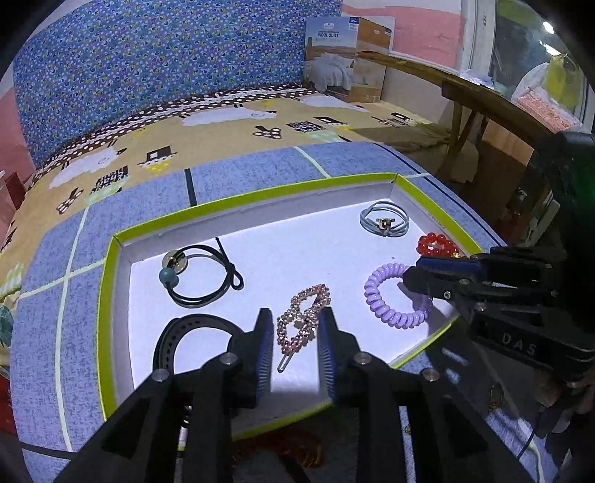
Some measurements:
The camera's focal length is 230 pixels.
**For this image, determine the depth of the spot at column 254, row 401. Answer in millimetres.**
Its depth is about 66 millimetres.

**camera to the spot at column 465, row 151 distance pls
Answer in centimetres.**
It's 70.3 centimetres away.

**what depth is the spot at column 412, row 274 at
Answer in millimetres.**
Depth: 141 millimetres.

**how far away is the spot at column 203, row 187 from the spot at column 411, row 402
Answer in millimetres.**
About 258 millimetres, straight-line.

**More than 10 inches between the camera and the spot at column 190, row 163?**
yes

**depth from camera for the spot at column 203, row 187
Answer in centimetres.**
It's 23.3 centimetres away.

